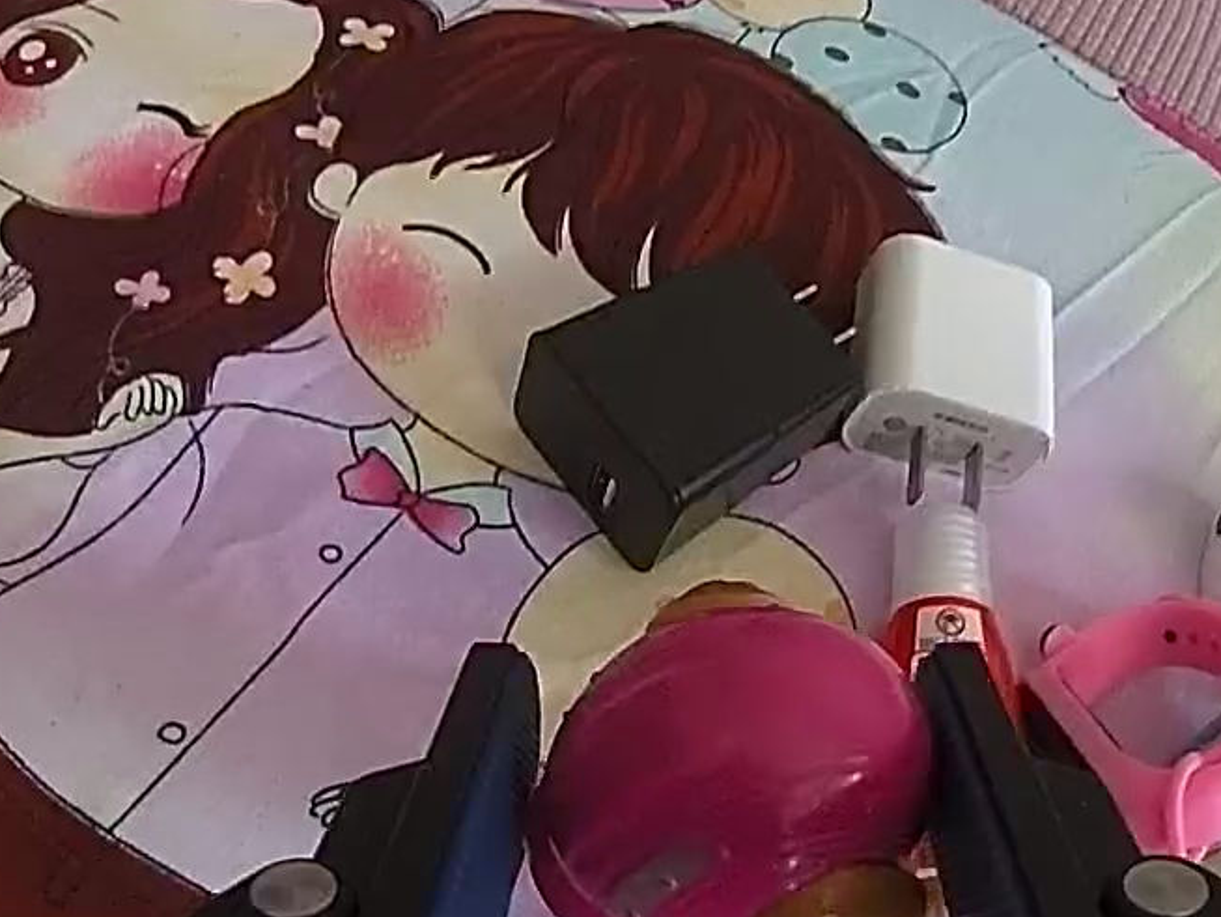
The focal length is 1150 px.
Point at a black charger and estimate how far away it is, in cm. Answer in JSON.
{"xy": [682, 391], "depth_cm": 20.2}
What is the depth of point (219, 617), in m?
0.18
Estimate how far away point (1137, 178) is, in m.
0.33
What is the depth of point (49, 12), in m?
0.24
